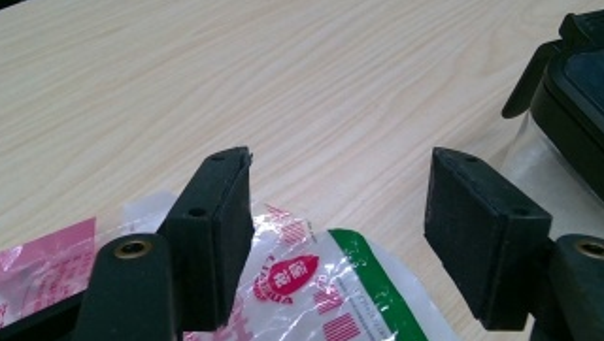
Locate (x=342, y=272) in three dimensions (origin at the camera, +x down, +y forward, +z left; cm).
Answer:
(4.2, 16.9, -1.7)

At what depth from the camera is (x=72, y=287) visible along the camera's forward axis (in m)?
0.178

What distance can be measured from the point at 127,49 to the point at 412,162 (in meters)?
0.239

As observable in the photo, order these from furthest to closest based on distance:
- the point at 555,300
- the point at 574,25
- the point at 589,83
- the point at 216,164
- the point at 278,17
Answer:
the point at 278,17 > the point at 574,25 > the point at 589,83 > the point at 216,164 > the point at 555,300

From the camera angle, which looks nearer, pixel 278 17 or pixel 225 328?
pixel 225 328

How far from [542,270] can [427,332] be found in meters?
0.110

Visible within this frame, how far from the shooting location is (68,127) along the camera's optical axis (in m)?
0.275

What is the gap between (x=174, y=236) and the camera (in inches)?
3.02

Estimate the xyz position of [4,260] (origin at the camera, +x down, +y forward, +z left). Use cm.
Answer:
(4.3, 19.5, 14.0)

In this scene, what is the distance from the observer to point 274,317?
16.0 centimetres

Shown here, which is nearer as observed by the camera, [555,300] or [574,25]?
[555,300]

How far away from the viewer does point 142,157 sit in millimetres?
253

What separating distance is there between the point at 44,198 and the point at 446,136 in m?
0.238

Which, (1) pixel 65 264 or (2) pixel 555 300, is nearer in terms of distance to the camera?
(2) pixel 555 300

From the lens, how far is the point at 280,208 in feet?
0.730

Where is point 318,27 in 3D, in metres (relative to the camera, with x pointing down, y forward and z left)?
(-0.114, 0.328, -0.013)

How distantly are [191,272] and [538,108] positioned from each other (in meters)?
0.134

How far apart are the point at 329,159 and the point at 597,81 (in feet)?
0.445

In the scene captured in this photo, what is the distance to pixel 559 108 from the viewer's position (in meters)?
0.139

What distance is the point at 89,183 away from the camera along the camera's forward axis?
0.797 ft

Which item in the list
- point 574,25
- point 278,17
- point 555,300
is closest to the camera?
point 555,300

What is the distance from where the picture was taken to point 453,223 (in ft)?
0.301

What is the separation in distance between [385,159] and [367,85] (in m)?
0.066
